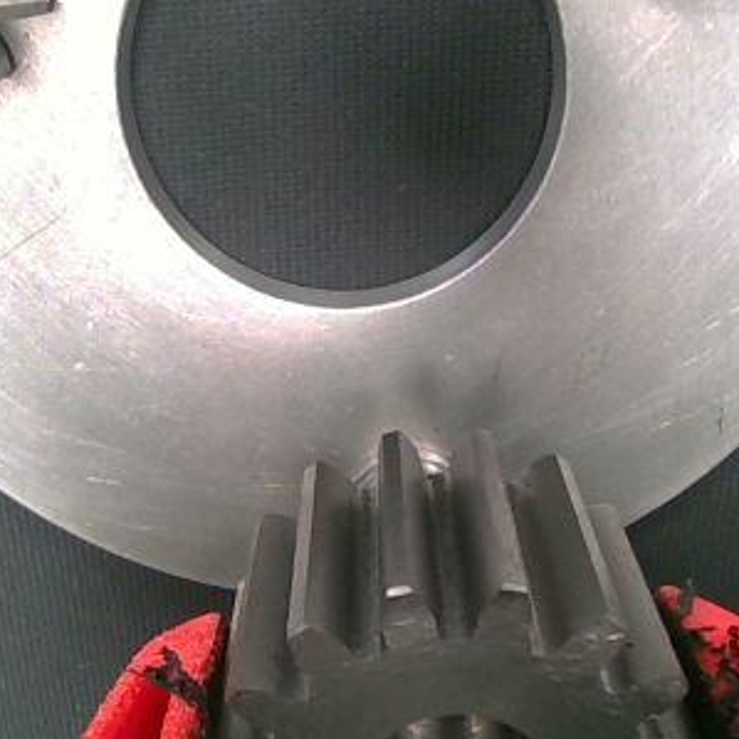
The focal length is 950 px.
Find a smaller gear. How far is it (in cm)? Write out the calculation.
Pixel: (456, 708)
Endpoints: (228, 682), (685, 682)
Span in the image = 685 − 228 = 457 px
Real span ≈ 3.6 cm
Distance from the camera = focal length × real span / span in the image = 950 × 3.6 / 457 = 7.5 cm
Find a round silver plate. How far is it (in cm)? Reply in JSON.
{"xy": [149, 389], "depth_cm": 12.1}
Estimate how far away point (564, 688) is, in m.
0.07
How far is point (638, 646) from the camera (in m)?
0.08
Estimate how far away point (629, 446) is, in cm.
12.4
